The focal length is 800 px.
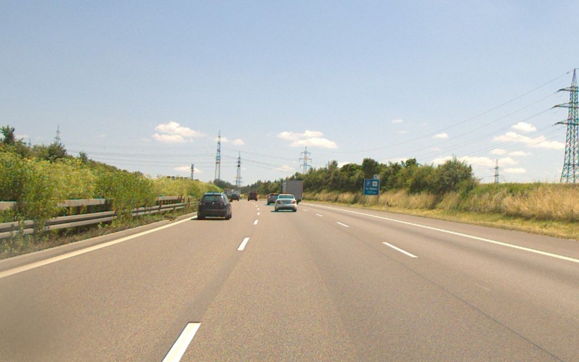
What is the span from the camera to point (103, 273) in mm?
14729

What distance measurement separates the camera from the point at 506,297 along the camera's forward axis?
11.9m

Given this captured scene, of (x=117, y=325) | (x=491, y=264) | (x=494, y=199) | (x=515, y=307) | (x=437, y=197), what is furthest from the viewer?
(x=437, y=197)

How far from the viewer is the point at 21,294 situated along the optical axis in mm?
11564

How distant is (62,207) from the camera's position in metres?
20.6

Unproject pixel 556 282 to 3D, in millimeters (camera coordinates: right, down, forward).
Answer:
(4747, 1718, 14054)

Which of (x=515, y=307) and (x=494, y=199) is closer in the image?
(x=515, y=307)

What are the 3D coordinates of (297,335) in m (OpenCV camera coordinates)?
(0.08, 1.57, 8.51)

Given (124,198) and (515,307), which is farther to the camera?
(124,198)

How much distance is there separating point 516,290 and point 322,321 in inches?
181

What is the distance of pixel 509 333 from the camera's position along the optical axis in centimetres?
878

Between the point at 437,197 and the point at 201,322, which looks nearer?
the point at 201,322

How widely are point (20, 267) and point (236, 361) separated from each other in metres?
9.56

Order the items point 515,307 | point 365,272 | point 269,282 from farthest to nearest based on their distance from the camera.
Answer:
point 365,272
point 269,282
point 515,307

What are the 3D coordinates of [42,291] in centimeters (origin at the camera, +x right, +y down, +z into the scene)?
(-373, 158, 1213)

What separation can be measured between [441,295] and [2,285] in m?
6.87

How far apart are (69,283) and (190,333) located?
4.93m

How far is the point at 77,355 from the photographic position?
24.1 ft

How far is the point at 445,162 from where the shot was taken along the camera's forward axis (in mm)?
73465

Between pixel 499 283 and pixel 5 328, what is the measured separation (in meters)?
8.35

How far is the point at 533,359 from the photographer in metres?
7.35

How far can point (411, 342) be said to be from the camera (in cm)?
815

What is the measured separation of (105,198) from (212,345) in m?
20.9
